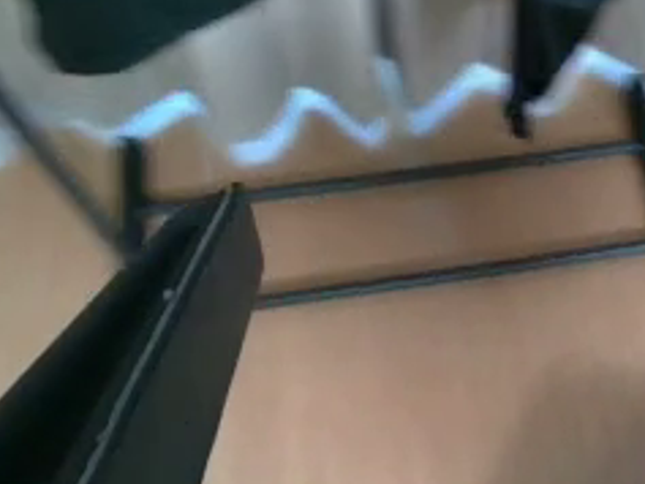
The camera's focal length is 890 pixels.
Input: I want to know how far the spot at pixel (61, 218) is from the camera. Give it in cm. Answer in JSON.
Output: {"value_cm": 135.8}
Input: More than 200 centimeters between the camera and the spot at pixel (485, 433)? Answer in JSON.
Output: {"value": false}
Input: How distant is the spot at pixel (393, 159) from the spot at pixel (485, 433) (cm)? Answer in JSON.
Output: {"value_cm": 43.4}
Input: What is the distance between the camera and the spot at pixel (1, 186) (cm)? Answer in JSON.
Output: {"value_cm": 139.5}
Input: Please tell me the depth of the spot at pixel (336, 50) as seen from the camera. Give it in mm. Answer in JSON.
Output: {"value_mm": 1200}
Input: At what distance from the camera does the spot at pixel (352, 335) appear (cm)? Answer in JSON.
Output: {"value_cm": 122.0}
